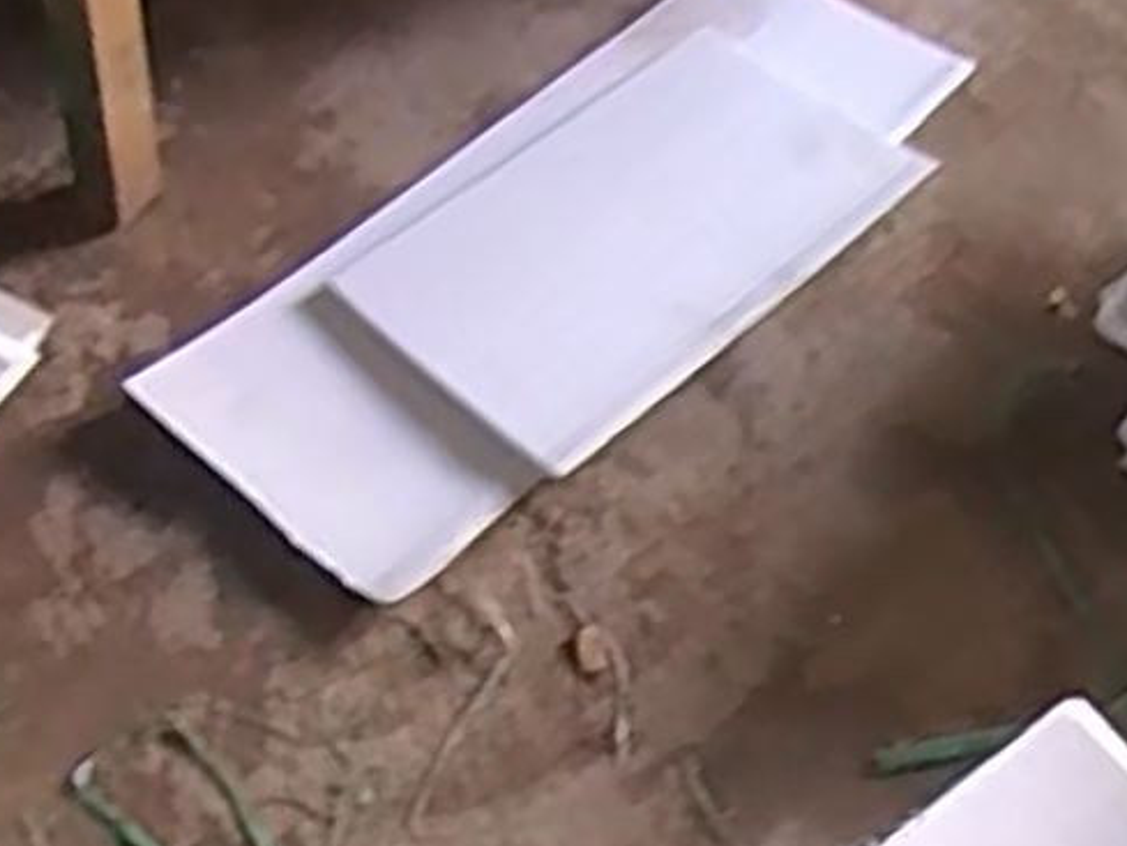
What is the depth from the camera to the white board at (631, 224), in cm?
88.9
